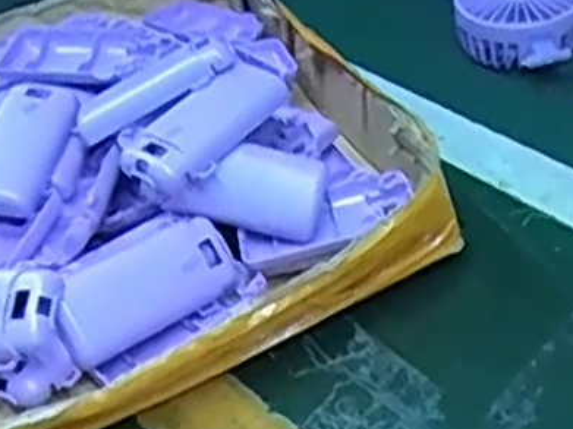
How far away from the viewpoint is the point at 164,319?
0.498m

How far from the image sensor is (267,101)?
1.733 ft

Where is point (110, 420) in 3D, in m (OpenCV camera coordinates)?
(-0.082, 0.097, 0.469)

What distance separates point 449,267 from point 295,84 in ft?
0.610

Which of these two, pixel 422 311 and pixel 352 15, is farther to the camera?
pixel 352 15

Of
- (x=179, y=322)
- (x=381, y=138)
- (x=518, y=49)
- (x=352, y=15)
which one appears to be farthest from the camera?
(x=352, y=15)

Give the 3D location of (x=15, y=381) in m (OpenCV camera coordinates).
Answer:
(-0.127, 0.079, 0.473)

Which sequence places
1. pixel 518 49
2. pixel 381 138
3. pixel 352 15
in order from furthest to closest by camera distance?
1. pixel 352 15
2. pixel 518 49
3. pixel 381 138

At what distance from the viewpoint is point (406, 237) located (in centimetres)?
48.8

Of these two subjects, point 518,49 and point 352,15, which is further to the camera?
point 352,15

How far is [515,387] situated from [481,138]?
0.197 metres

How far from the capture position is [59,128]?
574 mm

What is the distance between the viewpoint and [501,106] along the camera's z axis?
3.755 feet

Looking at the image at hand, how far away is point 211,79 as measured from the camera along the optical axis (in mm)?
542

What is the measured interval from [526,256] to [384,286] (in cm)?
8.3

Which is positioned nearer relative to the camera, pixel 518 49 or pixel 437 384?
pixel 437 384

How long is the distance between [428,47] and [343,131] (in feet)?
1.950

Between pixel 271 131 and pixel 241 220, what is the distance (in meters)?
0.083

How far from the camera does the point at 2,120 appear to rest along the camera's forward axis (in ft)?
1.852

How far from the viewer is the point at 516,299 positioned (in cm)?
50.4

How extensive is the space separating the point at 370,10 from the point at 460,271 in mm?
688

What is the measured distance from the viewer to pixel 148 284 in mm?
493

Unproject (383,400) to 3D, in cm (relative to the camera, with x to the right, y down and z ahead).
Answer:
(4.6, 8.8, 46.5)
